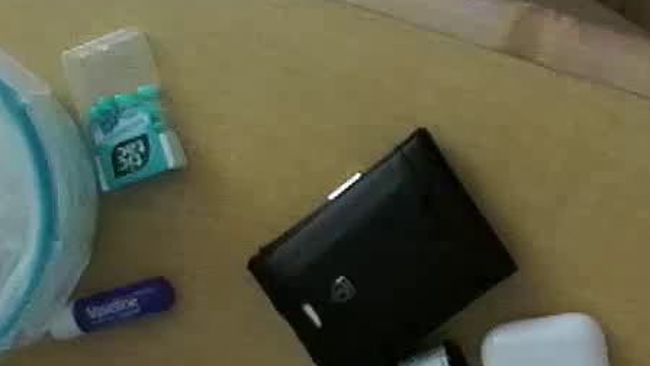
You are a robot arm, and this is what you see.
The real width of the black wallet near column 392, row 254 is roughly 107 mm.
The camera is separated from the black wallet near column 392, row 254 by 506 mm.
